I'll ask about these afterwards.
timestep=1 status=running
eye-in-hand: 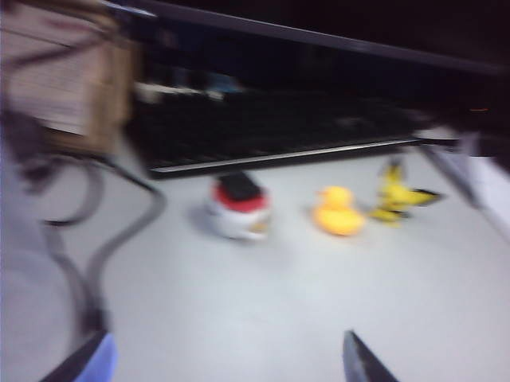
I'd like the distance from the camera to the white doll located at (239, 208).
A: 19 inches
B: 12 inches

B

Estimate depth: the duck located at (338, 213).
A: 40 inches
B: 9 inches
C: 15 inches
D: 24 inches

C

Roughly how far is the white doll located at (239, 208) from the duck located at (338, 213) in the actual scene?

5 inches

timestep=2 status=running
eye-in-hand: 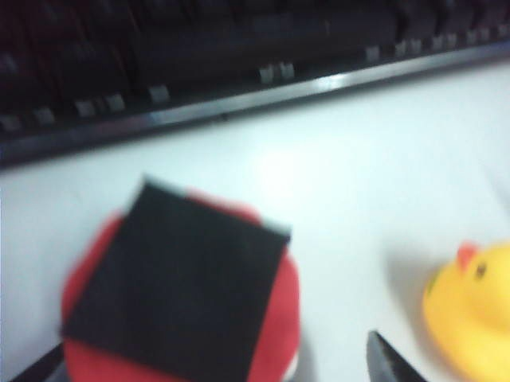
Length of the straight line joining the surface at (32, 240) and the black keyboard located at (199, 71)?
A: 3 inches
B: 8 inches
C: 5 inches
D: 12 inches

A

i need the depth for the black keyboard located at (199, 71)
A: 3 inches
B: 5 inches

B

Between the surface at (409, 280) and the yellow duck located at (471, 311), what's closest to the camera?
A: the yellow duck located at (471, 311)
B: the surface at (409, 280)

A

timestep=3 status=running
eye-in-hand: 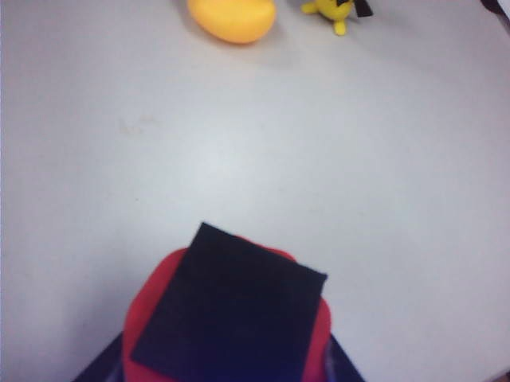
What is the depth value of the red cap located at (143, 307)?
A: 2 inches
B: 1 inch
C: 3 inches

C

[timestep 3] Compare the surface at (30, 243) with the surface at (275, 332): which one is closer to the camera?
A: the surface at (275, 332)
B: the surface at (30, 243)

A

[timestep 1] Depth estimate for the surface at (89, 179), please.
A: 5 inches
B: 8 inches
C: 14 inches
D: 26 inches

C

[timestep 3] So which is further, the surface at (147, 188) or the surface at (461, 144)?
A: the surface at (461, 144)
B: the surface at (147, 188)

A

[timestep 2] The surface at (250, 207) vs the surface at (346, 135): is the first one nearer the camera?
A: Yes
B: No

A

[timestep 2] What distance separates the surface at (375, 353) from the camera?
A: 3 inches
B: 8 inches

A

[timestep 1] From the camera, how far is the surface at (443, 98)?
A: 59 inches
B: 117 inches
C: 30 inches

C

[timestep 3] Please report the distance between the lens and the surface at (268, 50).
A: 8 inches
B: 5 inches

A

